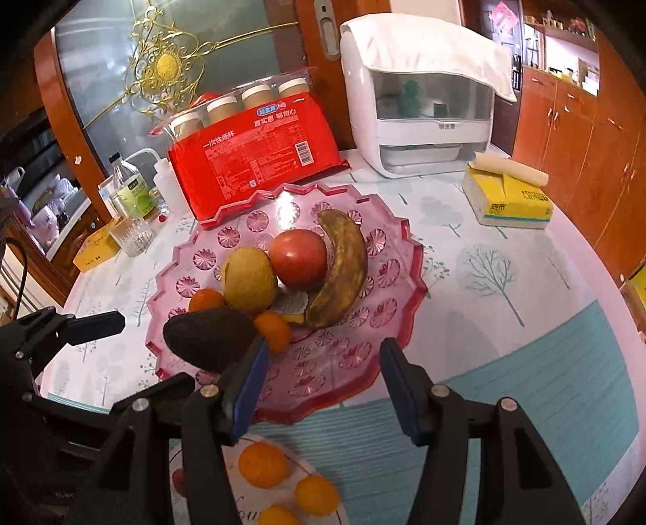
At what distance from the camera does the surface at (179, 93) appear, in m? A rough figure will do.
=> approx. 0.36m
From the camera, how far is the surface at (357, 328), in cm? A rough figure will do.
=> approx. 21cm
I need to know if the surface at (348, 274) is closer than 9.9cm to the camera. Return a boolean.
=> false
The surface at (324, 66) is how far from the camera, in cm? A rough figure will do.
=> approx. 37cm
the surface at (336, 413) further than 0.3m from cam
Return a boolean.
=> false
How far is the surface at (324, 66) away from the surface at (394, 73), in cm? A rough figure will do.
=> approx. 24cm
